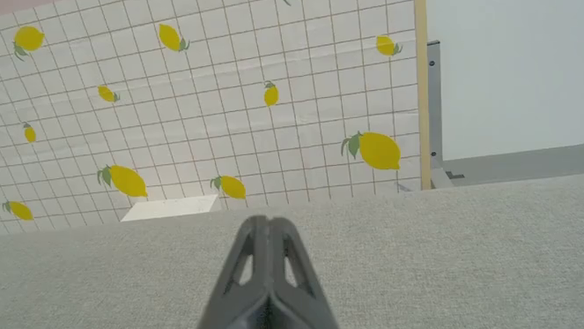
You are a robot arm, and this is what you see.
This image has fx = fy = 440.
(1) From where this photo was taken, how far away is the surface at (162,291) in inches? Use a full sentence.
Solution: The camera sees the surface at (162,291) at a depth of 13.1 inches.
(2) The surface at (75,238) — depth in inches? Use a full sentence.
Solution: Seen from the camera, the surface at (75,238) lies at a depth of 18.0 inches.
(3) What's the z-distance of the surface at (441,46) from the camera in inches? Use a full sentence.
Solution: The range from the camera to the surface at (441,46) is 39.0 inches.
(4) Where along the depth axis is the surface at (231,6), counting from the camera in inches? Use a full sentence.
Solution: In camera coordinates, the surface at (231,6) has a depth of 32.8 inches.
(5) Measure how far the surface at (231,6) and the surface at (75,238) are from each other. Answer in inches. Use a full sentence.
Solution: In the real scene, the surface at (231,6) and the surface at (75,238) are separated by 21.5 inches, point to point.
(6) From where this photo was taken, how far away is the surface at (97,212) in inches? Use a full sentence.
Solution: The z-distance from the camera to the surface at (97,212) is 41.5 inches.
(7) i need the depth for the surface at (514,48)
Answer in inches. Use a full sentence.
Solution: Looking through the camera, the surface at (514,48) is about 38.6 inches away.
